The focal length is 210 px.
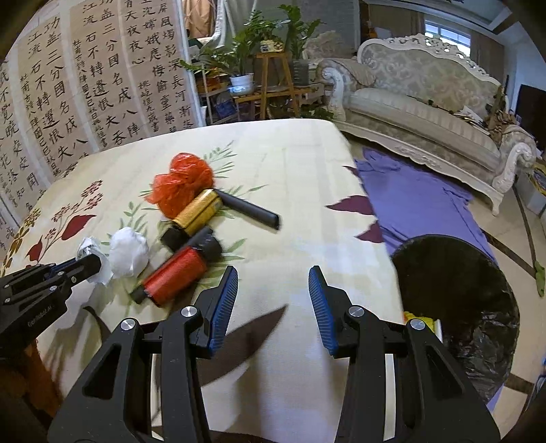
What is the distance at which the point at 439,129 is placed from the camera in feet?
3.22

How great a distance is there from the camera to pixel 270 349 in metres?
0.12

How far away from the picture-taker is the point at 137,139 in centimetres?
88.3

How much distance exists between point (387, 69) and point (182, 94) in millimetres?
1823

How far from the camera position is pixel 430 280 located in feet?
0.86

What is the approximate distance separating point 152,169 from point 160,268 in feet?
0.74

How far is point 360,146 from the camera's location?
60.76 inches

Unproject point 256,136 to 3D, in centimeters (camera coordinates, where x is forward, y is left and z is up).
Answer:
(33.5, 3.0, 14.2)

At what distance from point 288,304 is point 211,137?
327mm

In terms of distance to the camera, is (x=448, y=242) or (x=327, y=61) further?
(x=327, y=61)

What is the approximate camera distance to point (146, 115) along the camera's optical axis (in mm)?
860

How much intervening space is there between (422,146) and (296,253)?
5.099ft

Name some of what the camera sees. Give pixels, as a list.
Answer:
- black-lined trash bin (457,307)

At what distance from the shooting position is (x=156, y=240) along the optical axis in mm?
188

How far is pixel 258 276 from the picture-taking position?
6.07 inches

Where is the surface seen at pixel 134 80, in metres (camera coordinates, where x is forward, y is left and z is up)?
(0.701, 0.694, 0.694)

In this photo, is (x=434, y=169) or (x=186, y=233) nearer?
(x=186, y=233)

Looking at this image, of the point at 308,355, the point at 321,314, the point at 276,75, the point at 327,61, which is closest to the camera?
the point at 321,314
